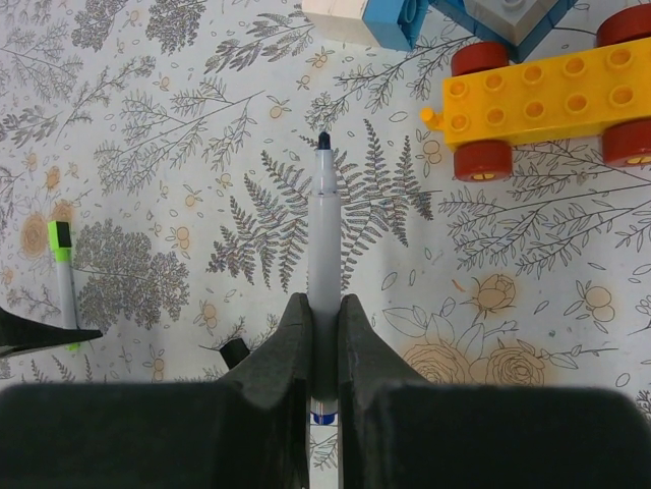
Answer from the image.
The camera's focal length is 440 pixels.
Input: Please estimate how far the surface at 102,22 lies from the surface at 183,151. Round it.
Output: 16 centimetres
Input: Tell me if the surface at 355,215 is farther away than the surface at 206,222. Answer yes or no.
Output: No
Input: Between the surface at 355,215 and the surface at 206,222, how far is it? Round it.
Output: 11 centimetres
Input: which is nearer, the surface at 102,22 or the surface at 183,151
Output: The surface at 183,151
